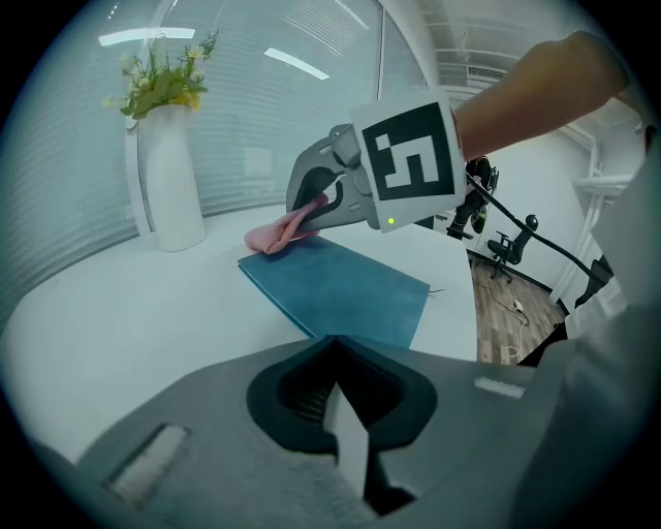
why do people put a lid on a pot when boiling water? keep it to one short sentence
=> a lid traps heat so the water boils faster.
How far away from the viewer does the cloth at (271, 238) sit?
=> around 18.0 cm
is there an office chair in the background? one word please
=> yes
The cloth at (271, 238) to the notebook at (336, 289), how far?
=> around 10.0 cm
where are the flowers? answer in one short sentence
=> the flowers are in a tall white vase.
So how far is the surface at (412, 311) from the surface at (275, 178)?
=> around 57.4 cm
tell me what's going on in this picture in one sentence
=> a gripper is holding a pink cloth against a blue book-like item on a white table, with a vase of flowers nearby and an office space in the background.
